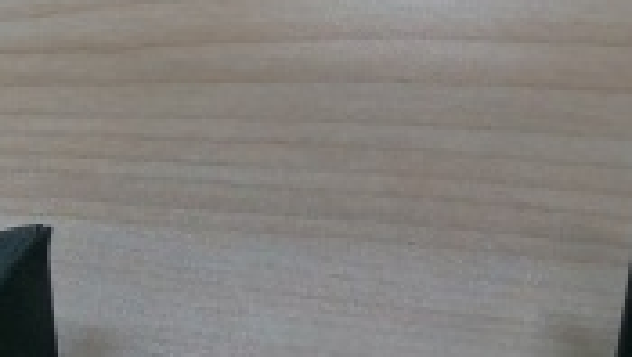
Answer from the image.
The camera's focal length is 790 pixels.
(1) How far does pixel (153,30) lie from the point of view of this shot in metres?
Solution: 0.137
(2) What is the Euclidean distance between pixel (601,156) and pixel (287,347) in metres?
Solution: 0.059
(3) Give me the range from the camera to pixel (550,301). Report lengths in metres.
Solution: 0.112
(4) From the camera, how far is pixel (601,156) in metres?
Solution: 0.126
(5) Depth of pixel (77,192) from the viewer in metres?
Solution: 0.118
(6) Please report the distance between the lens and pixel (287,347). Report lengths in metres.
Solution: 0.107
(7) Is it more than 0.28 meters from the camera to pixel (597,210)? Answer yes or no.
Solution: no
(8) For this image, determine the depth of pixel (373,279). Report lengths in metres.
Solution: 0.113
